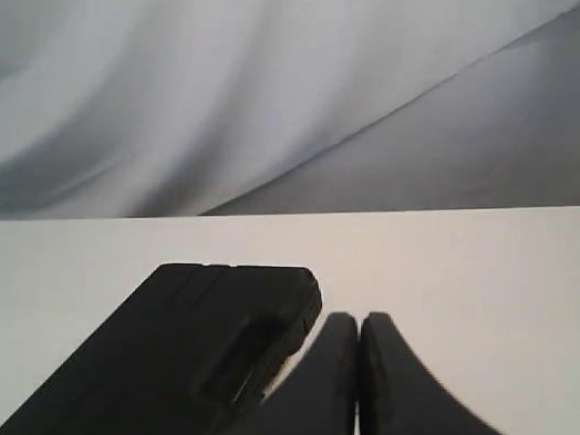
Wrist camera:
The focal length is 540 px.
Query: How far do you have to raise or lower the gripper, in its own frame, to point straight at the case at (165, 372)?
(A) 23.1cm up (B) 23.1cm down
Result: (B)
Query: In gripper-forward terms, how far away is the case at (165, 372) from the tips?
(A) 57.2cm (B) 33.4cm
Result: (B)
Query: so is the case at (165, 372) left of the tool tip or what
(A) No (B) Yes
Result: (B)
